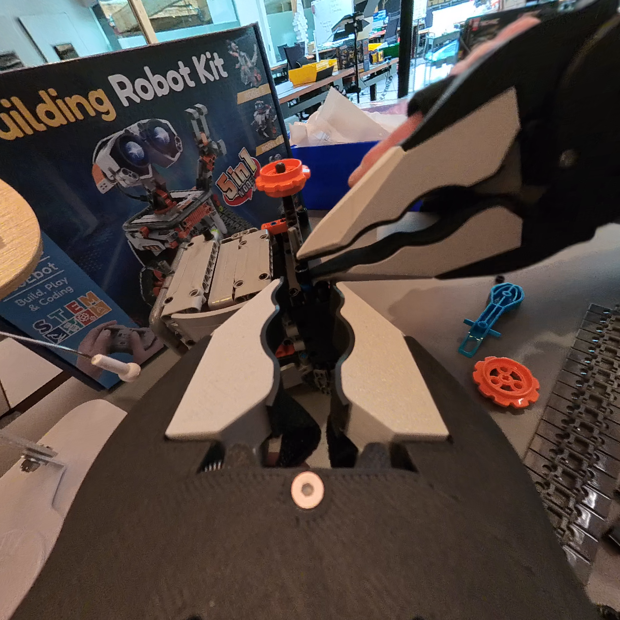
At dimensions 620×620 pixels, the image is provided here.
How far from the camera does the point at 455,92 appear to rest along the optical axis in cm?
9.2

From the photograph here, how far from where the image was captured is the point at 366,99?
10.792 ft

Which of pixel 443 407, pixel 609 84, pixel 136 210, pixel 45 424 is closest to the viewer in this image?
pixel 443 407

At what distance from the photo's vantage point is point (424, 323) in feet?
0.820

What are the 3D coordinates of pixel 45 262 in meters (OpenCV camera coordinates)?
(-0.199, -0.036, 0.196)

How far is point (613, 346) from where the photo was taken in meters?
0.198

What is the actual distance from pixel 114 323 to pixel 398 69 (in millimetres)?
1470

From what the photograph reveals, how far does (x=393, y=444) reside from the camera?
0.062 m

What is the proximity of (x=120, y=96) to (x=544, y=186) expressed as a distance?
281mm

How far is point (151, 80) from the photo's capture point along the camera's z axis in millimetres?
208

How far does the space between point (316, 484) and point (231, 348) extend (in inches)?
1.99

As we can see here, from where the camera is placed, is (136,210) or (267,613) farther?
(136,210)

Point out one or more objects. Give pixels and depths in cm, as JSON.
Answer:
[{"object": "black track strip", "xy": [587, 419], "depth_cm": 16.9}, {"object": "brick-built robot model", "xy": [221, 268], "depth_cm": 16.5}, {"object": "loose orange gear", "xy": [506, 382], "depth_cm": 18.6}, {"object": "dark blue kit box", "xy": [134, 134], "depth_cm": 21.0}]

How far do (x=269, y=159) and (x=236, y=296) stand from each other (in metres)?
0.234

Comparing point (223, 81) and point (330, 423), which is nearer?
point (330, 423)

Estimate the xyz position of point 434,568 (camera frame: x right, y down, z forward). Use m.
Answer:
(0.019, 0.040, 0.040)

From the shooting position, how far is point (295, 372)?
0.186 m

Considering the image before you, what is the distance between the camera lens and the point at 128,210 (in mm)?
223
